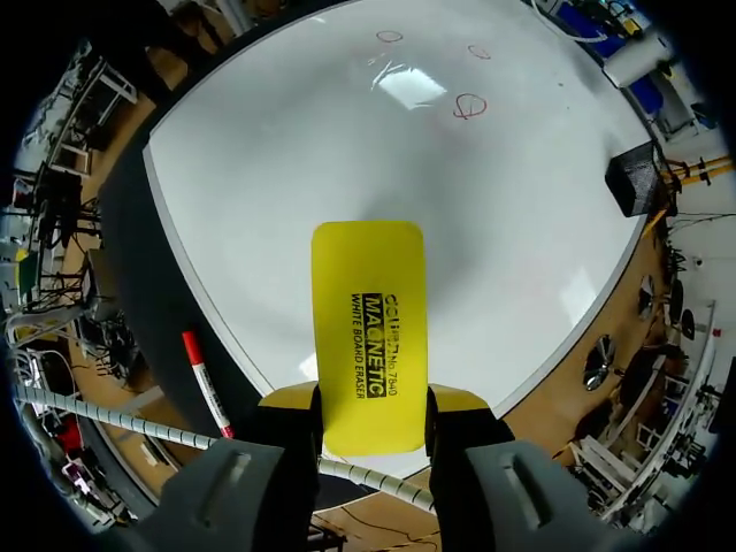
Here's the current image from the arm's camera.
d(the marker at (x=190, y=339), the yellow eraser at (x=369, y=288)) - 0.231 m.
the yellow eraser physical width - 0.043 m.
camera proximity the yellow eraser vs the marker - The yellow eraser.
